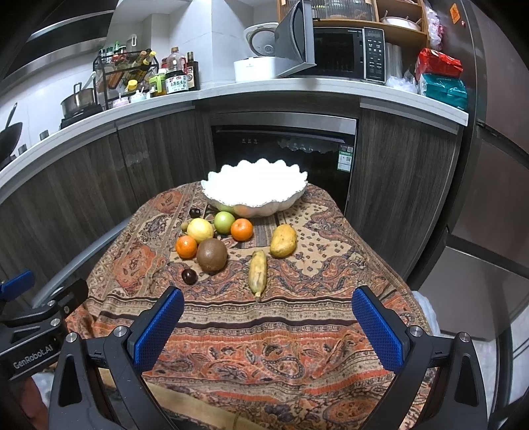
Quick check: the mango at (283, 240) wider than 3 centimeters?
Yes
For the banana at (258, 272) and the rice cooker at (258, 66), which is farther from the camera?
The rice cooker
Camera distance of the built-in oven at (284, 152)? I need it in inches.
27.2 inches
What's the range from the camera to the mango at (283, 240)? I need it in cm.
37.9 centimeters
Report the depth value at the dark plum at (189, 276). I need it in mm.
331 millimeters
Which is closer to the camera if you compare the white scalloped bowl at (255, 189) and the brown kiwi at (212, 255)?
The brown kiwi
